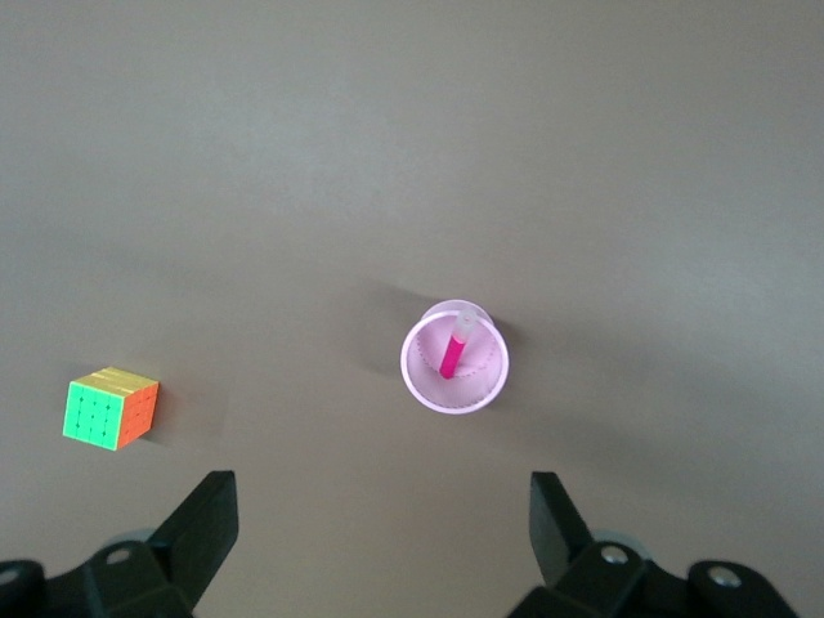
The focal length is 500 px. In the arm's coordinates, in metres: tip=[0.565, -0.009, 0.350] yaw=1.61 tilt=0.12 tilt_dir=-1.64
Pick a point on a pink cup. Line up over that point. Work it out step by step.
Pink cup: at (416, 374)
Spot straight below the gripper: (445, 348)
Gap right in the image ~ -0.024 m
Gap up in the image ~ -0.015 m
Image right, in the arm's axes = (cos(yaw), sin(yaw)) = (cos(1.61), sin(1.61)) = (-0.039, 0.999)
Image up, in the arm's axes = (-sin(yaw), cos(yaw)) = (-0.999, -0.039)
Move = gap right * image right + gap up * image up = -0.024 * (-0.039, 0.999) + (-0.015) * (-0.999, -0.039) = (0.016, -0.023) m
New position = tip + move = (0.565, -0.009) + (0.016, -0.023) = (0.581, -0.032) m
Length of the move = sqrt(0.016**2 + (-0.023)**2) = 0.028 m
Lined up already (within 0.02 m)? 0.028 >= 0.02, so no
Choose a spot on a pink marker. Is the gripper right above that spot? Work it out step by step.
Pink marker: at (452, 353)
Spot straight below the gripper: (445, 348)
Gap right in the image ~ 0.009 m
Gap up in the image ~ 0.004 m
Image right, in the arm's axes = (cos(yaw), sin(yaw)) = (cos(1.61), sin(1.61)) = (-0.039, 0.999)
Image up, in the arm's axes = (-sin(yaw), cos(yaw)) = (-0.999, -0.039)
Move = gap right * image right + gap up * image up = 0.009 * (-0.039, 0.999) + 0.004 * (-0.999, -0.039) = (-0.004, 0.009) m
New position = tip + move = (0.565, -0.009) + (-0.004, 0.009) = (0.561, 0.000) m
Length of the move = sqrt((-0.004)**2 + 0.009**2) = 0.010 m
Lined up (within 0.02 m)? 0.010 < 0.02, so yes
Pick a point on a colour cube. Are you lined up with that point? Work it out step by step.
Colour cube: at (113, 407)
Spot straight below the gripper: (445, 348)
Gap right in the image ~ -0.330 m
Gap up in the image ~ -0.050 m
Image right, in the arm's axes = (cos(yaw), sin(yaw)) = (cos(1.61), sin(1.61)) = (-0.039, 0.999)
Image up, in the arm's axes = (-sin(yaw), cos(yaw)) = (-0.999, -0.039)
Move = gap right * image right + gap up * image up = -0.330 * (-0.039, 0.999) + (-0.050) * (-0.999, -0.039) = (0.063, -0.328) m
New position = tip + move = (0.565, -0.009) + (0.063, -0.328) = (0.628, -0.337) m
Length of the move = sqrt(0.063**2 + (-0.328)**2) = 0.334 m
Lined up (within 0.02 m)? 0.334 >= 0.02, so no
